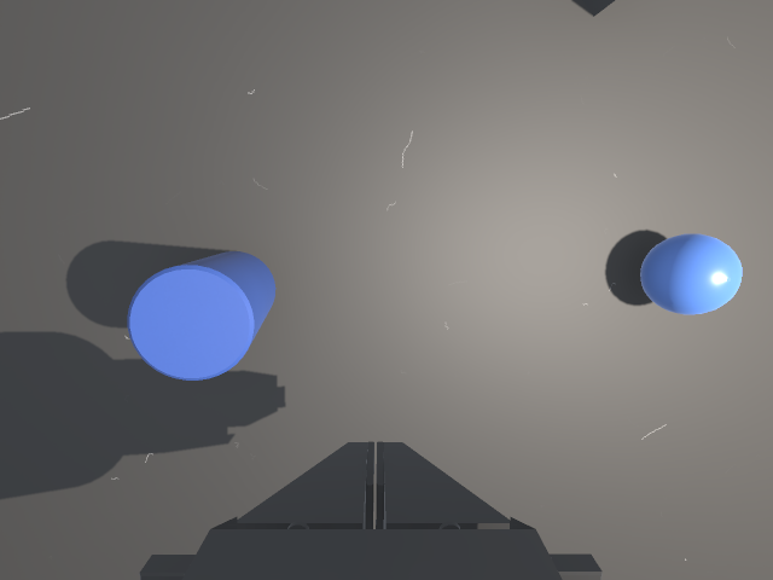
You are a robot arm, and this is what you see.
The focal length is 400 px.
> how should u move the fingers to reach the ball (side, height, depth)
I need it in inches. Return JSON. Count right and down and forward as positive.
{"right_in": 6, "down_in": -2, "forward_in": 2}
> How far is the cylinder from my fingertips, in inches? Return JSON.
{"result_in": 3}
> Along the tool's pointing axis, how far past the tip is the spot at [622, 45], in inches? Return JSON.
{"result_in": 4}
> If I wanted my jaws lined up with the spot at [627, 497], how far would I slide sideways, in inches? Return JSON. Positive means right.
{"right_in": 6}
